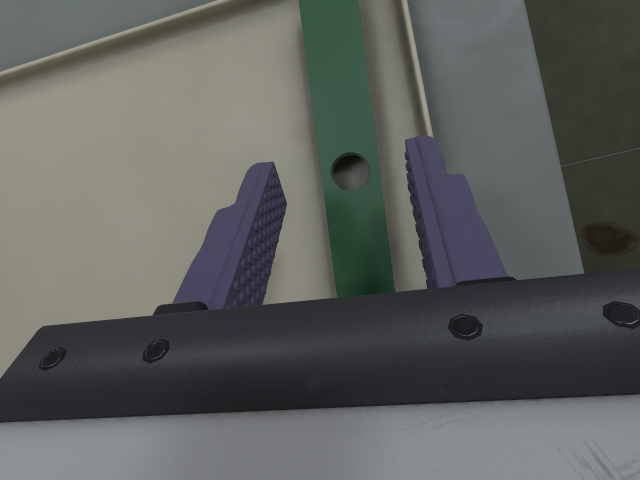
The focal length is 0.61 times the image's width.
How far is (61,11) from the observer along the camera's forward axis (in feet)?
0.772

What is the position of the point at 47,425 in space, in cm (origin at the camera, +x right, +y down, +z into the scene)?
(-4.2, 2.8, 6.1)

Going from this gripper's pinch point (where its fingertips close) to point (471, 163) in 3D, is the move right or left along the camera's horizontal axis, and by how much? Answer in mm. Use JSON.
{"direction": "right", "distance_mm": 66}

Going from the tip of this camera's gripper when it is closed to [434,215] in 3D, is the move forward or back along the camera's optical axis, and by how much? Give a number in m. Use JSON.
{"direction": "back", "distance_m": 0.048}

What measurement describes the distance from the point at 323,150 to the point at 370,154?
2.3 cm

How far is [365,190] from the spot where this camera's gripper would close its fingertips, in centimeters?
4.0

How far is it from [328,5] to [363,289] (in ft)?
0.445

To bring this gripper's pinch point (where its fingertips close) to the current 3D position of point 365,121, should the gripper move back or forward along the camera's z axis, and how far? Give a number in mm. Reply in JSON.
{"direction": "forward", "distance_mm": 37}

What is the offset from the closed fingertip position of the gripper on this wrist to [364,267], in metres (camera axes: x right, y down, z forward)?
(0.013, 0.038, 0.040)

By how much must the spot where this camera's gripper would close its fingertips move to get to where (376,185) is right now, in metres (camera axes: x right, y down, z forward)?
(0.018, 0.000, 0.037)

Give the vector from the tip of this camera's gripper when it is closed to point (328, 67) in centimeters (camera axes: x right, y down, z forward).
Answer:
(-0.4, -5.7, 3.9)

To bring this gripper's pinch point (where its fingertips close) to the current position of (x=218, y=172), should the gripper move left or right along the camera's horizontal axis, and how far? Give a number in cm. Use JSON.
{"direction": "left", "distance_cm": 6.4}

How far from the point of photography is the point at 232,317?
0.230 feet

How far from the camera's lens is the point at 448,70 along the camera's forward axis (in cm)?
19.6

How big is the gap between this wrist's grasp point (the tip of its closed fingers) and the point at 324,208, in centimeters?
5.7

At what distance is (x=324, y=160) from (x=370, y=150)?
0.073ft

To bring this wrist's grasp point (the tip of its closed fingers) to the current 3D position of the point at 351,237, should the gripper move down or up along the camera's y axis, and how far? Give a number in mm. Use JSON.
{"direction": "down", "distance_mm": 24}

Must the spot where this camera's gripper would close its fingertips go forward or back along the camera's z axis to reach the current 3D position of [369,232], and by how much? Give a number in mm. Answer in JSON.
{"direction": "forward", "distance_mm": 39}

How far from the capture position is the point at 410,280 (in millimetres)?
200

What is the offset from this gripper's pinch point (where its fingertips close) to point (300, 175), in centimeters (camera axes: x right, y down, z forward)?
(-1.9, -0.9, 5.8)
